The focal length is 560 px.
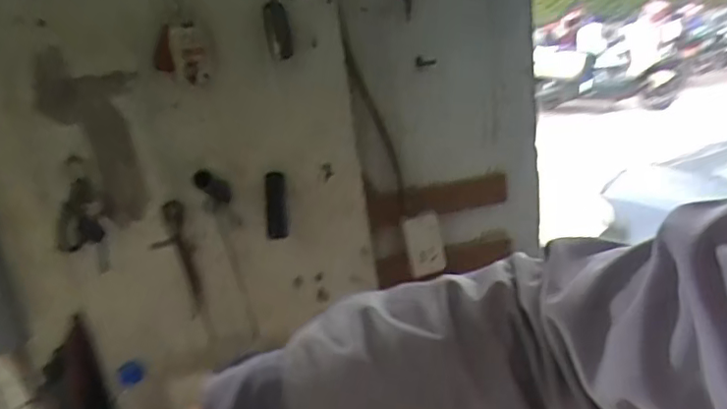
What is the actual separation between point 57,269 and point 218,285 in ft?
0.81

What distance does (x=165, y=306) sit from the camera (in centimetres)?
72.8

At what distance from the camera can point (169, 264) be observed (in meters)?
0.71

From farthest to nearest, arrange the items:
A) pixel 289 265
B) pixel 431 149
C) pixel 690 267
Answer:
pixel 431 149
pixel 289 265
pixel 690 267

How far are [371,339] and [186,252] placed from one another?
444 mm

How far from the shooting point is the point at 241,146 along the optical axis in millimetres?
708

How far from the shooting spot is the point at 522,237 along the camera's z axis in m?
0.93

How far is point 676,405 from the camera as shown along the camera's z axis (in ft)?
0.89

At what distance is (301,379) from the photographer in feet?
1.07

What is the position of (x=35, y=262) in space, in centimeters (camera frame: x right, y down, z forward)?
(-46.7, 8.2, 80.0)

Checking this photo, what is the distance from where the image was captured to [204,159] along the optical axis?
0.71 m

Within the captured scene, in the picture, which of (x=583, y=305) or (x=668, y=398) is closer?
(x=668, y=398)

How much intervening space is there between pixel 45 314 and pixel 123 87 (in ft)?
1.32

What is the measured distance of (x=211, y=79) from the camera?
0.66m

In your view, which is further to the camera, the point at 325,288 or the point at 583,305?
the point at 325,288

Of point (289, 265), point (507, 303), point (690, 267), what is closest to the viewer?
point (690, 267)

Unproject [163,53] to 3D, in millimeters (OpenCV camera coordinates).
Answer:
(-230, -174, 646)

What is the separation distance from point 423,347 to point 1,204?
677 millimetres

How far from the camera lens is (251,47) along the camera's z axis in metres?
0.68

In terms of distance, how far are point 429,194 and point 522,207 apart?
0.17 m

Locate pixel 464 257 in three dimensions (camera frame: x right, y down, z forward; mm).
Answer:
(165, 86, 917)

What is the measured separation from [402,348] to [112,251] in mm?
492

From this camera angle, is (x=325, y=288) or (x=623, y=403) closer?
(x=623, y=403)
